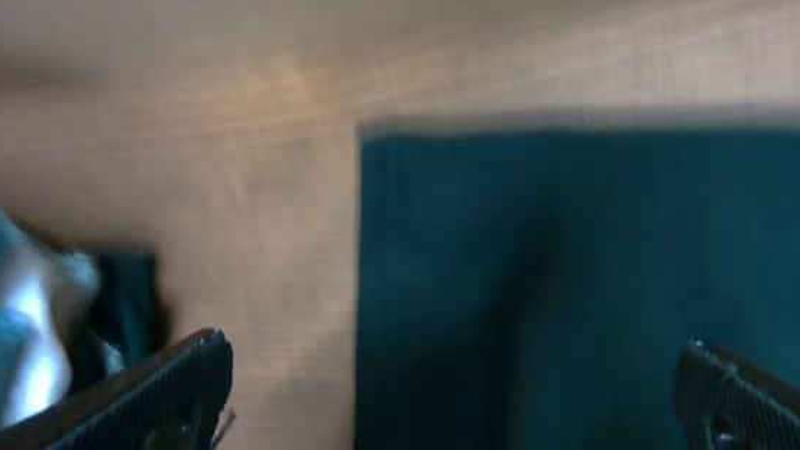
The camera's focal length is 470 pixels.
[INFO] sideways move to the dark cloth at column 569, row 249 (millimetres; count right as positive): 47
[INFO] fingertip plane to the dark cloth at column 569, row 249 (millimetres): 94
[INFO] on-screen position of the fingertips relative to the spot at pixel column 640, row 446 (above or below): above
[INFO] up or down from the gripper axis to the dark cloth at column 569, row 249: down
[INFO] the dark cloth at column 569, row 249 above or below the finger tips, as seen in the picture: above
